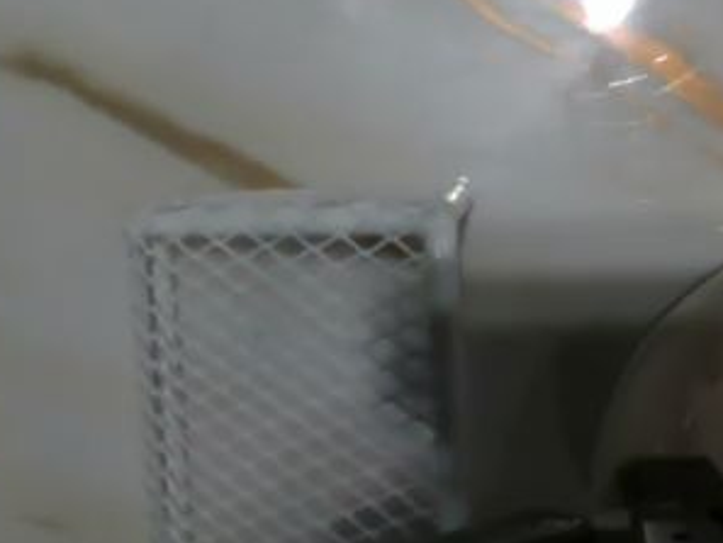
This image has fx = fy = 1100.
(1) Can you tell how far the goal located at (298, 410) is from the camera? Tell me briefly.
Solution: Close to 22.8 centimeters.
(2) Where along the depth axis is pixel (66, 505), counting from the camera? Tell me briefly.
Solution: Roughly 23.8 centimeters.
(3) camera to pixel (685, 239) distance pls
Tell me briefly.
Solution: About 21.5 centimeters from the camera.
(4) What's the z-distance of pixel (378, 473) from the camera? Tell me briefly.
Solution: Close to 22.9 centimeters.
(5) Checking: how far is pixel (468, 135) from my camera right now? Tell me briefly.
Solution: It's roughly 21.8 centimeters from the lens.
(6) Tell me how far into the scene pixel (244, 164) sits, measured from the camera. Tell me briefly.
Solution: Estimated at 22.5 centimeters.
